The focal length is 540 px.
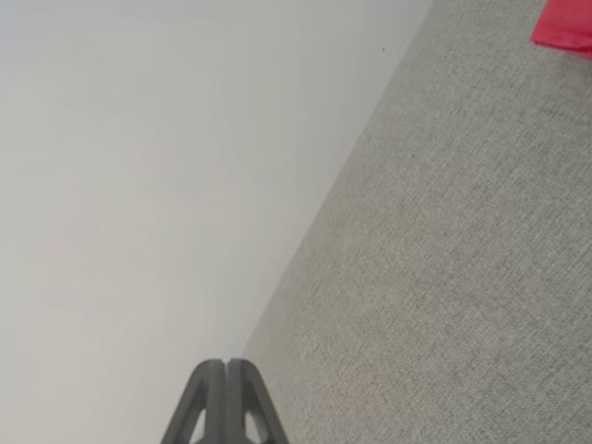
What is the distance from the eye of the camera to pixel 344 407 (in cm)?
26.5

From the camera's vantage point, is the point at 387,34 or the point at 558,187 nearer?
the point at 558,187

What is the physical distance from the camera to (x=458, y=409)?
202 mm

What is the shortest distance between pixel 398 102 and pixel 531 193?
0.157 m

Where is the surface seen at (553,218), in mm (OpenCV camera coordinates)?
(88, 0, 202)

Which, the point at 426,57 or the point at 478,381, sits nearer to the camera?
the point at 478,381

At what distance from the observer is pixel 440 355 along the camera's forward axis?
8.71 inches

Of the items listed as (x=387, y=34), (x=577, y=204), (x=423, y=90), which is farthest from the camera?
(x=387, y=34)

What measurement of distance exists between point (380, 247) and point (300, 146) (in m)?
0.294

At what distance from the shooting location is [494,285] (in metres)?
0.212

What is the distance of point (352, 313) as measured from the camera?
0.973ft

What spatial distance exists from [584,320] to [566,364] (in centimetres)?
1.4

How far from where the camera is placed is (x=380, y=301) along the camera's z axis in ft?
0.898

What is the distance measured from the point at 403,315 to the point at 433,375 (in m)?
0.038

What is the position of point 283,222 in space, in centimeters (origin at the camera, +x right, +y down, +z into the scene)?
(-1.4, 0.2, 60.3)

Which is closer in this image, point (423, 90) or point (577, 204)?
point (577, 204)

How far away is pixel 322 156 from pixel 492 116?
1.107ft

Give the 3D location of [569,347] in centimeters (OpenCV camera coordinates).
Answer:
(8.4, 4.0, 17.7)

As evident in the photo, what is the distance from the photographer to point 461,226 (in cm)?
24.2

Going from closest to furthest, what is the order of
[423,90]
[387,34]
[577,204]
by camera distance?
[577,204]
[423,90]
[387,34]

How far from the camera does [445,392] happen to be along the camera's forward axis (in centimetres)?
21.1

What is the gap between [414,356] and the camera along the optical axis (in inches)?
9.26

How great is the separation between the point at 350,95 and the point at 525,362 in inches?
16.36
